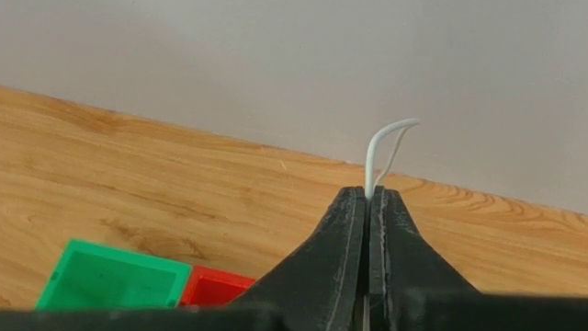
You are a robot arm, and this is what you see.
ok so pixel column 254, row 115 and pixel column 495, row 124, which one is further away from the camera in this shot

Pixel column 254, row 115 is further.

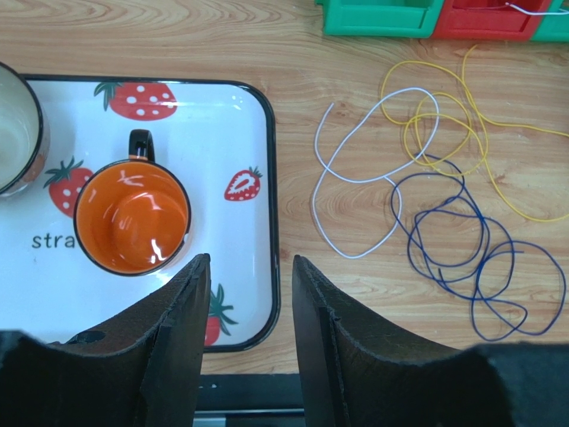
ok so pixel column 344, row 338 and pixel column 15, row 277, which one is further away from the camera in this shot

Pixel column 15, row 277 is further.

